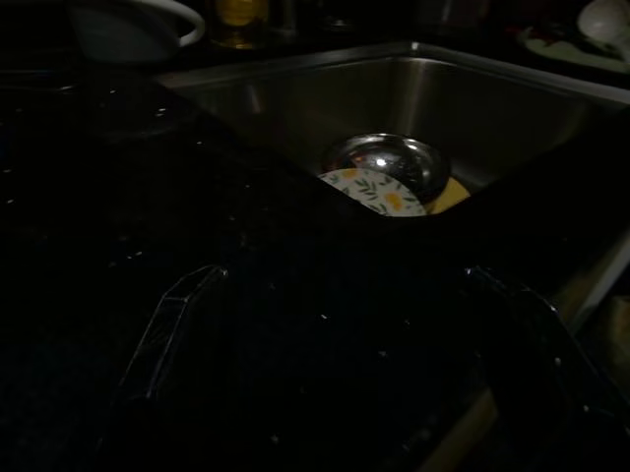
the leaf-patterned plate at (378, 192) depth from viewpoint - 18.5 inches
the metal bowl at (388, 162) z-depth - 21.8 inches
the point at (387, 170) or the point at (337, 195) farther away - the point at (387, 170)
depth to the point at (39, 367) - 5.0 inches
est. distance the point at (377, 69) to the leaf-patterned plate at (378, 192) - 10.5 inches
